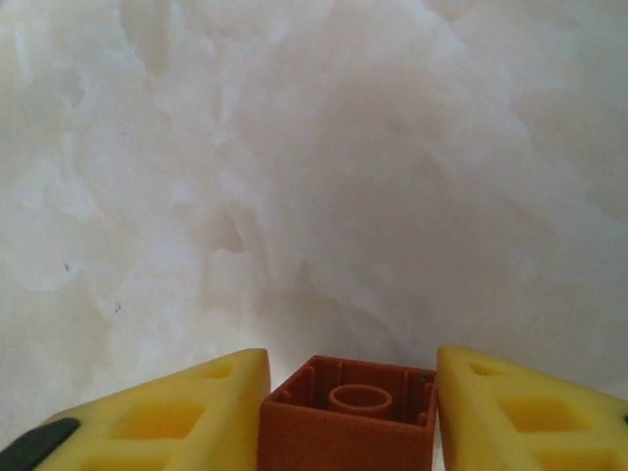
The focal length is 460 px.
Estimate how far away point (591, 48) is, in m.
0.101
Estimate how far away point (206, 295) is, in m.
0.122
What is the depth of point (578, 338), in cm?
9.9
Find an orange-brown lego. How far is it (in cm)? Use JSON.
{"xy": [342, 416], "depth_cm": 7.8}
